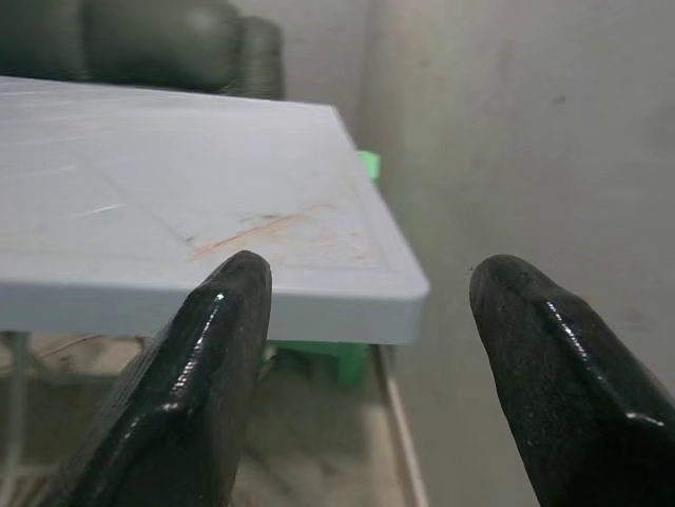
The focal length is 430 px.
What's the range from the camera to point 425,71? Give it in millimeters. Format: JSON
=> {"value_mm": 965}
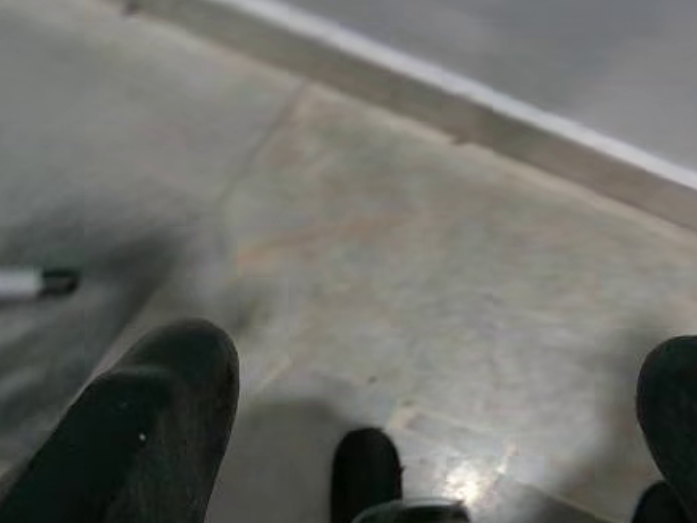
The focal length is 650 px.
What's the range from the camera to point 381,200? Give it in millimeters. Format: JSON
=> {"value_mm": 679}
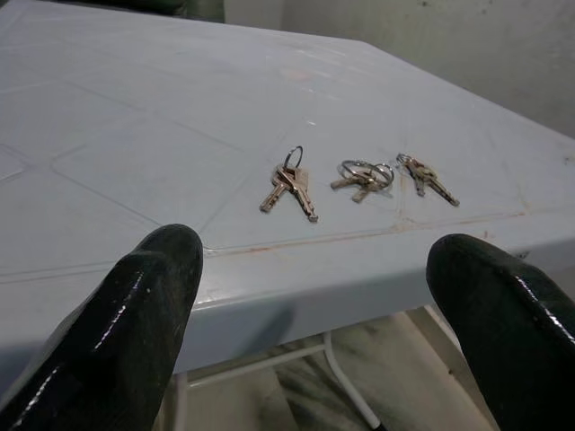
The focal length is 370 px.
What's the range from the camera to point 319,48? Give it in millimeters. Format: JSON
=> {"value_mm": 761}
